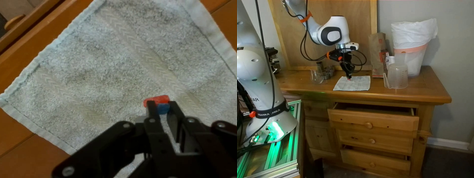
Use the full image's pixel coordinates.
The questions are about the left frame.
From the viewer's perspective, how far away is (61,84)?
0.201 meters

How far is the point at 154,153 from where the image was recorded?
86 millimetres

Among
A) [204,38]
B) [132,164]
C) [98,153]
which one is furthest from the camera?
[132,164]

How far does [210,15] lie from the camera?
6.72 inches

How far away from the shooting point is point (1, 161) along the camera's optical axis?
24.6 centimetres

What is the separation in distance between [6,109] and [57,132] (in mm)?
60

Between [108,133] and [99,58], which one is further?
[99,58]

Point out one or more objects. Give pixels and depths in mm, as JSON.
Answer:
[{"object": "red gummy", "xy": [159, 99], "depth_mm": 177}, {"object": "blue pc", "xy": [163, 108], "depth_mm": 163}]

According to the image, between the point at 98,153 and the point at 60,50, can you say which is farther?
the point at 60,50

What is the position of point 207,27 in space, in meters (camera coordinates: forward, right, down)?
(0.176, 0.089, -0.061)

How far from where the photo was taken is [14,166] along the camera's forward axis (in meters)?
0.250

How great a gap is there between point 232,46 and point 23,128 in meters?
0.254

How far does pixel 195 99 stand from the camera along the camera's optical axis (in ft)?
0.687

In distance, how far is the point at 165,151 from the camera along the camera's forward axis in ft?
0.285

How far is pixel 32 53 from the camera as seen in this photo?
0.624 ft

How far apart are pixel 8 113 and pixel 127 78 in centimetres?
14.1

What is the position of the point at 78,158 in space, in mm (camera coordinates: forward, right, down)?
(92, -20, 35)
